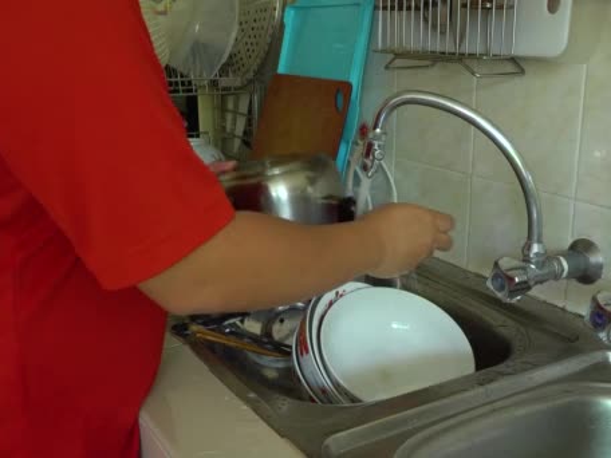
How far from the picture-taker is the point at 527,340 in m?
0.92

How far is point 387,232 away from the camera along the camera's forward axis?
74cm

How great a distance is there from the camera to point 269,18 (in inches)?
59.8

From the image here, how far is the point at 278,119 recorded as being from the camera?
1.44 meters

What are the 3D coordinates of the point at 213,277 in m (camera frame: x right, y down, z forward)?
(-0.07, 0.04, 0.55)

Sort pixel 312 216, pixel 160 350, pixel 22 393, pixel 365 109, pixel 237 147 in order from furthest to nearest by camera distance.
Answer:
pixel 237 147 → pixel 365 109 → pixel 312 216 → pixel 160 350 → pixel 22 393

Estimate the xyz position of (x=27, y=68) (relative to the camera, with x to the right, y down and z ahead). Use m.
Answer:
(-0.17, -0.10, 0.46)

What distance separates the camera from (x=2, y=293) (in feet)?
2.18

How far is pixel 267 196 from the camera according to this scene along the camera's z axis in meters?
1.03

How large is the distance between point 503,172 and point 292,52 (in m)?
0.59

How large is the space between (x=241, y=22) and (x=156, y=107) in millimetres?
1153

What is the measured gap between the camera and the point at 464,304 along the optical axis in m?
1.04

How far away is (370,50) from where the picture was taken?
4.15 feet

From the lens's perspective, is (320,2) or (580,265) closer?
(580,265)

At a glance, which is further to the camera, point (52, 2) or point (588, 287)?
point (588, 287)

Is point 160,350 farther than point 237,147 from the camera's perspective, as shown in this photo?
No

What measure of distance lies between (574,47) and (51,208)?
65 centimetres

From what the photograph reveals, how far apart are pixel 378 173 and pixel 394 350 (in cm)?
40

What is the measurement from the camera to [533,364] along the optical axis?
0.85m

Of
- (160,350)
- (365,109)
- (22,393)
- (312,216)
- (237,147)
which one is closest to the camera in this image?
(22,393)

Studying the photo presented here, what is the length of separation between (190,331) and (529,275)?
0.44 m

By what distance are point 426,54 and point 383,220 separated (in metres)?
0.41

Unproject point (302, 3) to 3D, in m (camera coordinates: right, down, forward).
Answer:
(-0.01, -0.44, 1.43)
